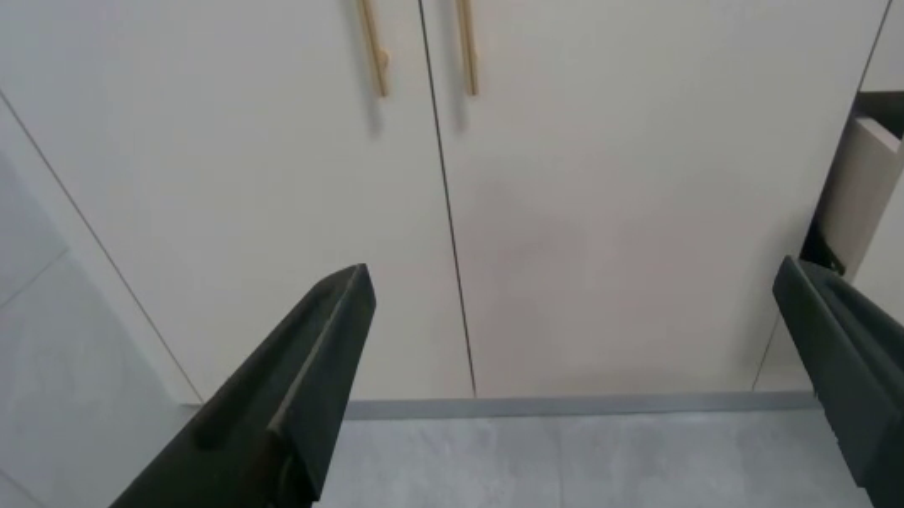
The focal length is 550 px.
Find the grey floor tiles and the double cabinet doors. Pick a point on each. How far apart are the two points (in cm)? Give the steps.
Grey floor tiles: pixel (555, 498), depth ≈ 76.5 cm
Double cabinet doors: pixel (640, 213), depth ≈ 58.2 cm
Gap in the image plane ≈ 37.8 cm
Depth gap = 76.5 - 58.2 = 18.3 cm
Total distance = sqrt(gap in the image plane^2 + depth gap^2) = sqrt(37.8^2 + 18.3^2) = 42.0 cm
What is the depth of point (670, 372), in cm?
74.6
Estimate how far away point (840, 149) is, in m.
0.569
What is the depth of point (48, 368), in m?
0.580
